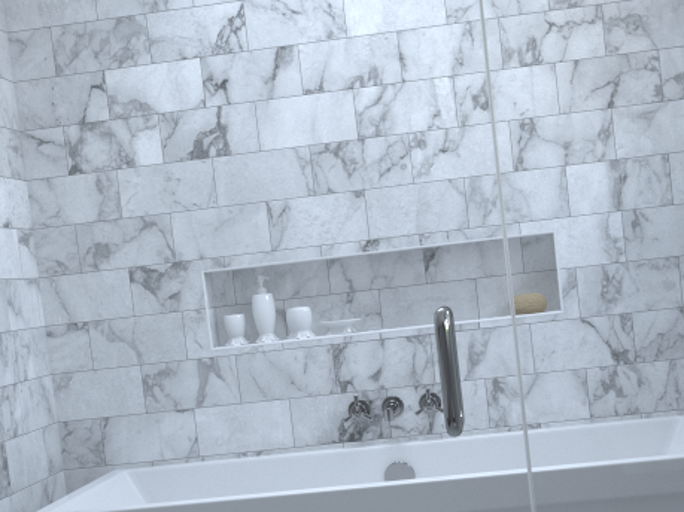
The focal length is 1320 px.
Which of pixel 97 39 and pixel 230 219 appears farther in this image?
pixel 97 39

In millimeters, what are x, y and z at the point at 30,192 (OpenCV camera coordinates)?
(-1502, -301, 6450)

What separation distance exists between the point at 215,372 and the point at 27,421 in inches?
33.6

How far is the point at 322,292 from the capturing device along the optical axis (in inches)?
242

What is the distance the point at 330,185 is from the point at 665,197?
5.16 feet

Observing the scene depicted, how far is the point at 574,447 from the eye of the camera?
5.71 meters

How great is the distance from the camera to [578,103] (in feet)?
20.9

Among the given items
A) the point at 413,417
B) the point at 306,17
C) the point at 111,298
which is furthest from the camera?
the point at 306,17

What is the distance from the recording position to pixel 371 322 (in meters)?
6.08

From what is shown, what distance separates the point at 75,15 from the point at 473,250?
2.34 meters

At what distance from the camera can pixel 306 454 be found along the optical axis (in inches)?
225

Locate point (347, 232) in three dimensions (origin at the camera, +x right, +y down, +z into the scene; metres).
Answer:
(0.03, -0.10, 6.16)

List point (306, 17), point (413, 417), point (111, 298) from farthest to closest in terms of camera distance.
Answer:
point (306, 17)
point (111, 298)
point (413, 417)

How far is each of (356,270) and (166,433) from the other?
116 centimetres

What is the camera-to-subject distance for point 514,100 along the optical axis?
639cm

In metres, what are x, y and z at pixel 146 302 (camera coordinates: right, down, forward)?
(-0.90, 0.22, 6.14)

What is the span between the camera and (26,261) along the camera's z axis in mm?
6237

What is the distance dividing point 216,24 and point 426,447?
2394 mm

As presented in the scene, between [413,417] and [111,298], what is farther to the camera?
[111,298]

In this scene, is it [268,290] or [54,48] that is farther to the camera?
[54,48]

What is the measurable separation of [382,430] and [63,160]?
2082 millimetres

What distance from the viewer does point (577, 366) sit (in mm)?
5886

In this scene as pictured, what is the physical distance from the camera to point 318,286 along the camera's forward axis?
617 cm
